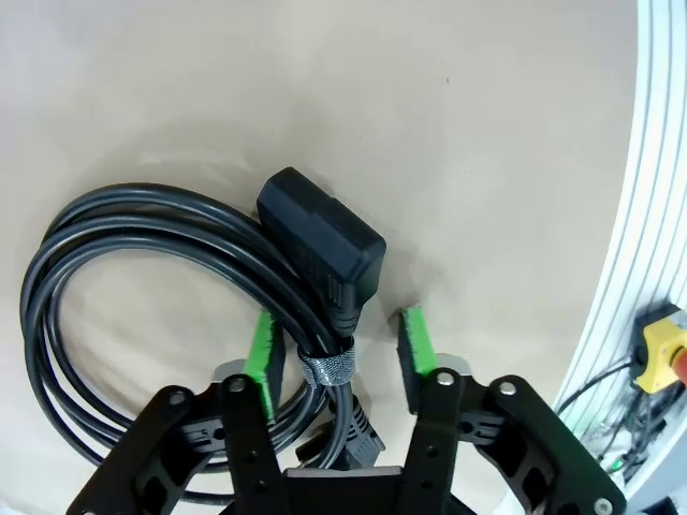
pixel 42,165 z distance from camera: 11.5 centimeters.
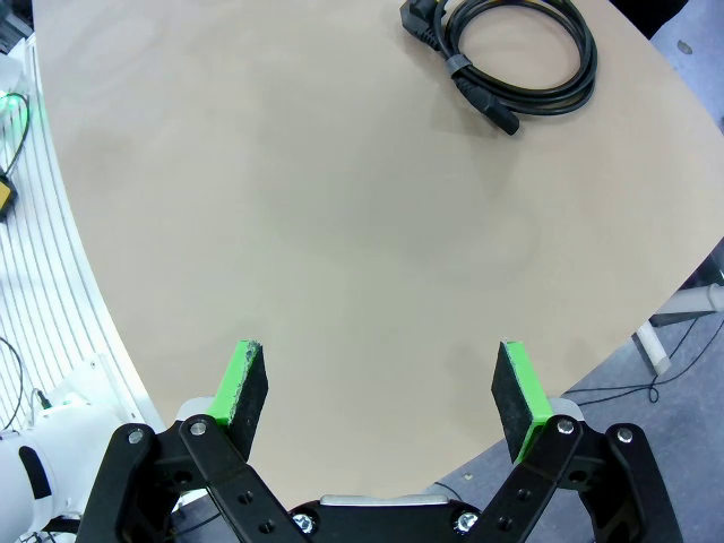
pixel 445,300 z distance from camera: 30.0 centimeters.
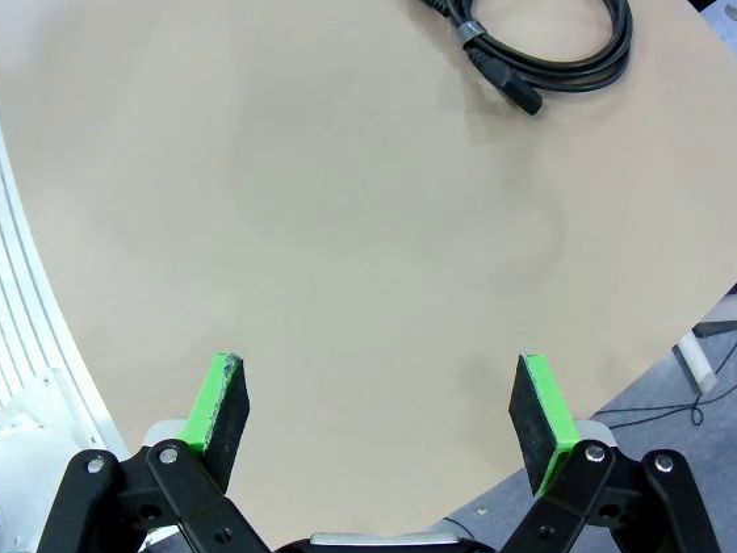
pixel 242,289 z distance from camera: 31.5 centimeters.
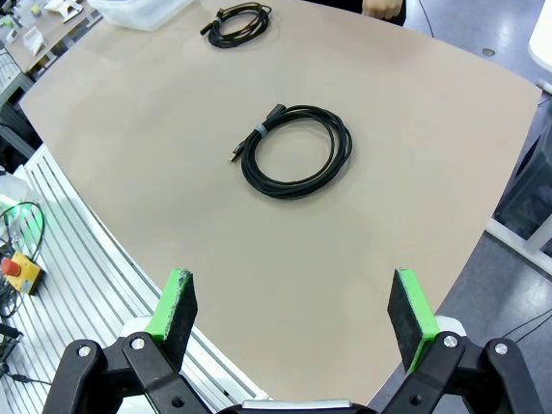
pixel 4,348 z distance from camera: 59.4 centimeters.
